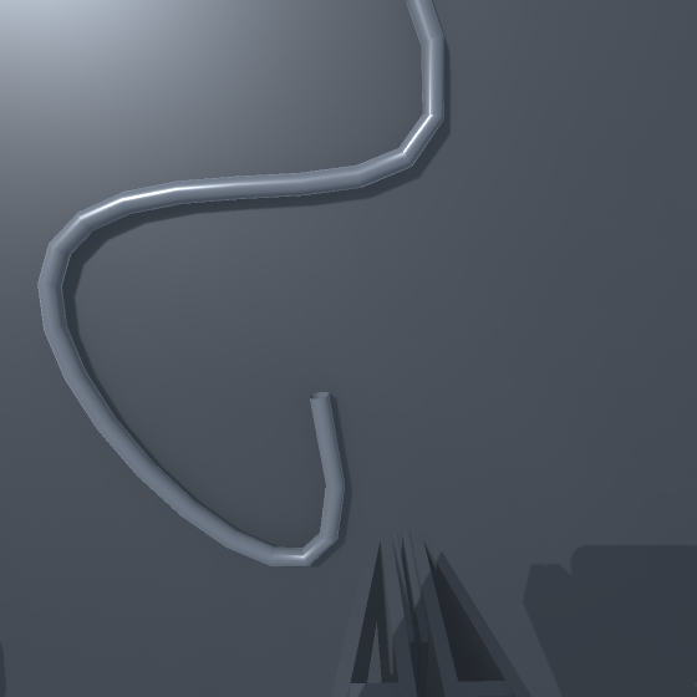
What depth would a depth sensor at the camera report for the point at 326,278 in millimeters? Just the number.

162

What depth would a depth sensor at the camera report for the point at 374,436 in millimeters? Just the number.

175

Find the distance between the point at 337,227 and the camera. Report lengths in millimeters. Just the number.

159

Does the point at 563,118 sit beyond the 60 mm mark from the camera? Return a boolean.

True

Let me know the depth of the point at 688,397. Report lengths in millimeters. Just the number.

176

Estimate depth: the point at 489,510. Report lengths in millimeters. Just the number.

183

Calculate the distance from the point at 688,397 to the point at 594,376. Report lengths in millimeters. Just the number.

32

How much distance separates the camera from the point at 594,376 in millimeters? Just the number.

173

